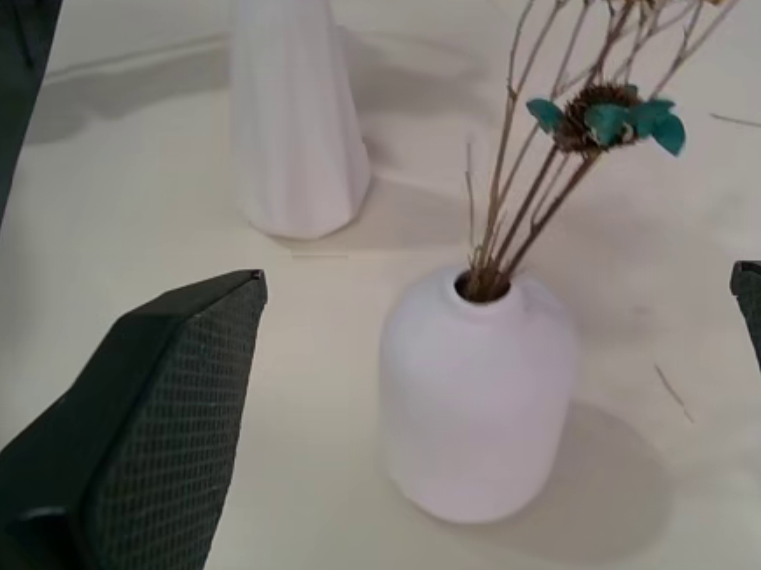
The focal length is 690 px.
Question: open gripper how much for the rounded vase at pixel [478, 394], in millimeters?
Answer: about 68 mm

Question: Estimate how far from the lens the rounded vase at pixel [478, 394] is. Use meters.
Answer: about 0.233 m

